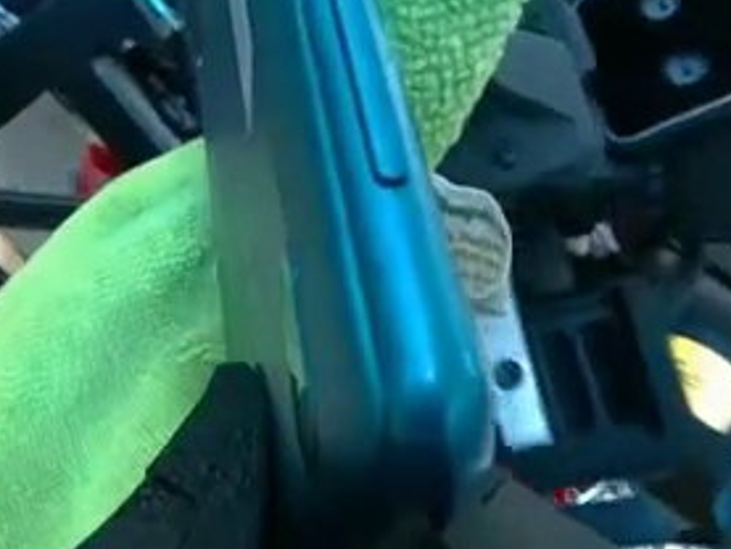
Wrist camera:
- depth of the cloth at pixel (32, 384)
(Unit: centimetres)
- About 13.6 centimetres.
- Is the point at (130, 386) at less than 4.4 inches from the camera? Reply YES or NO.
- NO.
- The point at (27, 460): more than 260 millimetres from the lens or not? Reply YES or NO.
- NO.
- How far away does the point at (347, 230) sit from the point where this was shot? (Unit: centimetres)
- Roughly 7.4 centimetres from the viewpoint.
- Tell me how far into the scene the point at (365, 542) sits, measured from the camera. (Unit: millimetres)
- It's about 70 millimetres away.
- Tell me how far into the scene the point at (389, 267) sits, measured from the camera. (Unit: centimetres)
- Somewhere near 7.2 centimetres.
